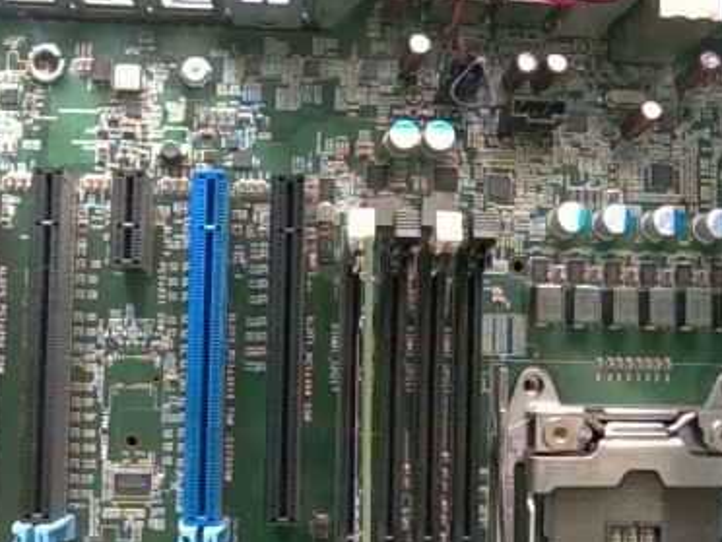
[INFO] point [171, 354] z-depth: 0.200 m.
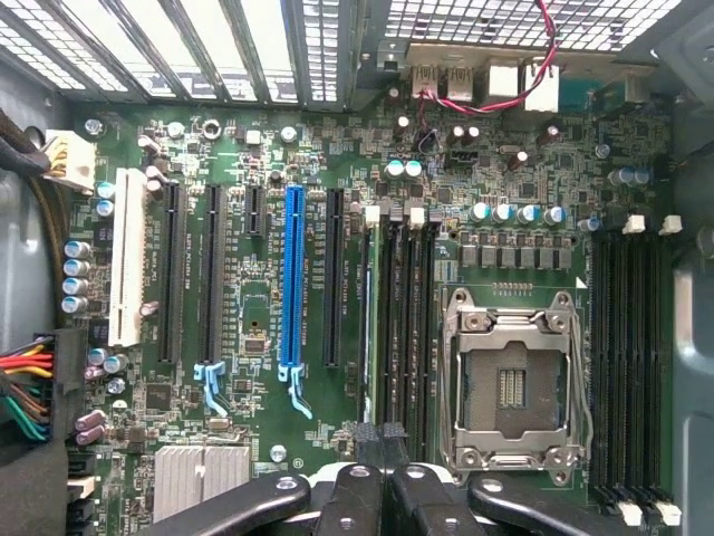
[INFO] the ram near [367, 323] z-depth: 0.209 m.
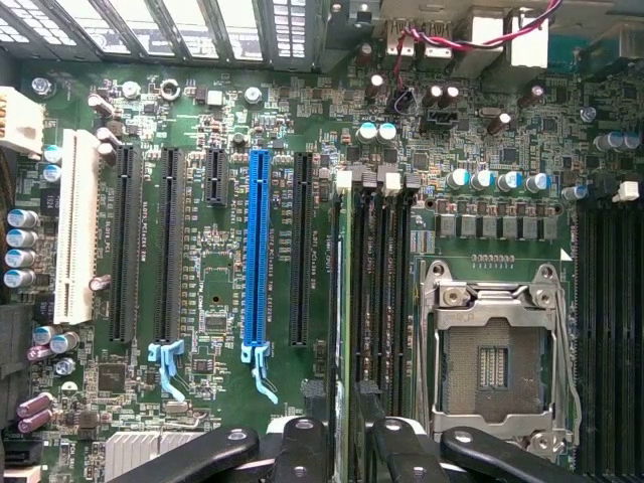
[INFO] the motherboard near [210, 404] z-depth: 0.187 m.
